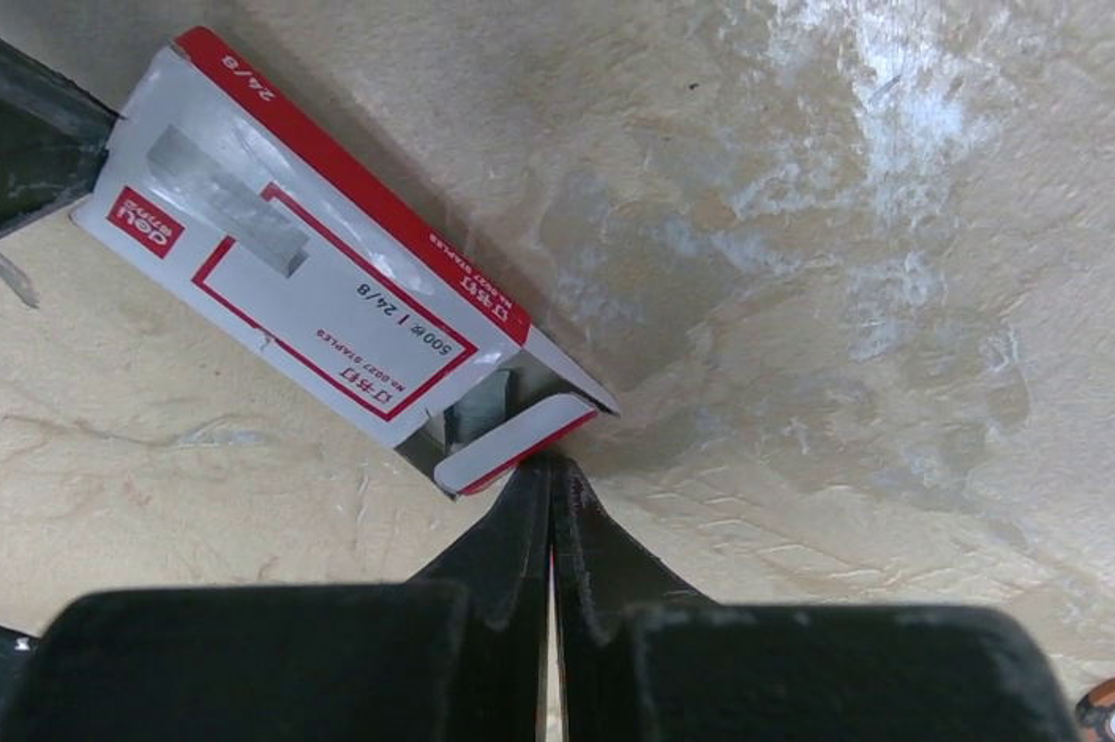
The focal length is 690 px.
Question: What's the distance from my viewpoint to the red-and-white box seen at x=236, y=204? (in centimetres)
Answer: 10.5 cm

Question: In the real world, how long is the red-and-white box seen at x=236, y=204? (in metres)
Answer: 0.088 m

